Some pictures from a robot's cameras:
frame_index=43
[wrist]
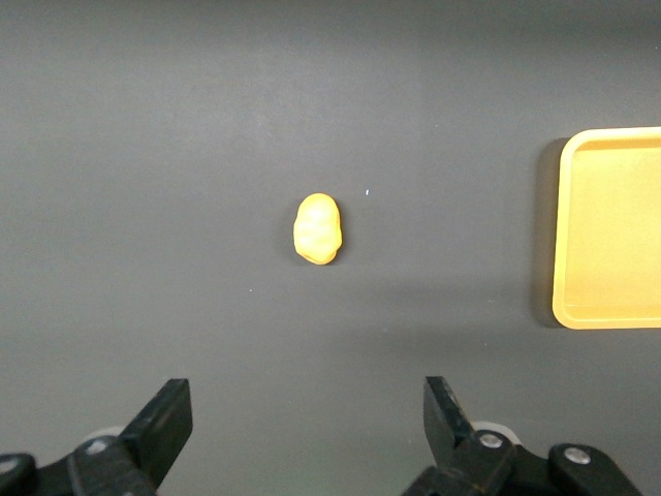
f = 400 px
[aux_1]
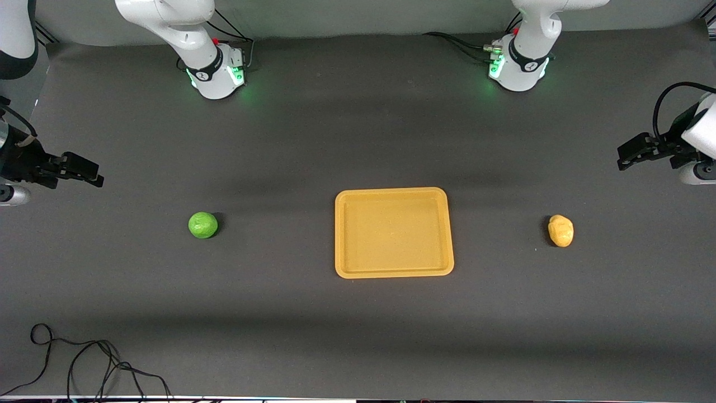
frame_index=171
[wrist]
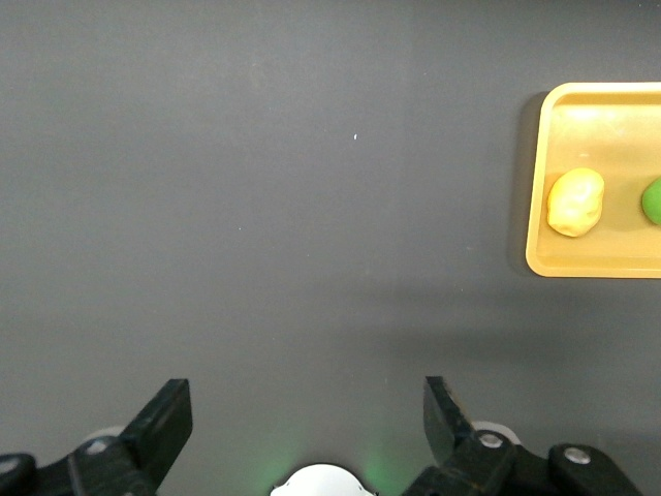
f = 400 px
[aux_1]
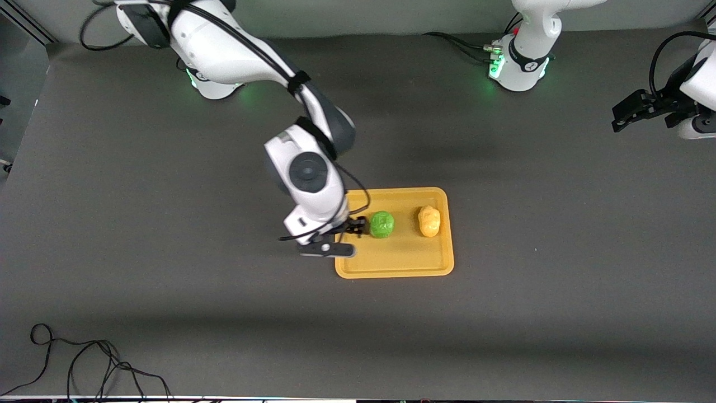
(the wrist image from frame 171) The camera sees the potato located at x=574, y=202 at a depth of 53.0 cm.
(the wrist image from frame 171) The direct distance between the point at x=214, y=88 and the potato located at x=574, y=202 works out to 51.9 cm.
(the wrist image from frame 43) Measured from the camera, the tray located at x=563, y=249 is 52.1 cm away.
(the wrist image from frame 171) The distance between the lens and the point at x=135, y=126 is 58.0 cm.
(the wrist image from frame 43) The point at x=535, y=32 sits 50.8 cm from the camera.
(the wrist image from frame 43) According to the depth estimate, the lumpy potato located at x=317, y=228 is 51.1 cm from the camera.
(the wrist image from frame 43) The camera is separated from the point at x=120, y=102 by 54.5 cm.
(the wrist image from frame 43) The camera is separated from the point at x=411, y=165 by 54.1 cm.
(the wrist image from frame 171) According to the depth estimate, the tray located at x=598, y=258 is 58.6 cm from the camera.
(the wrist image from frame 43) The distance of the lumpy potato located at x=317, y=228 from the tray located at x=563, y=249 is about 32.3 cm.
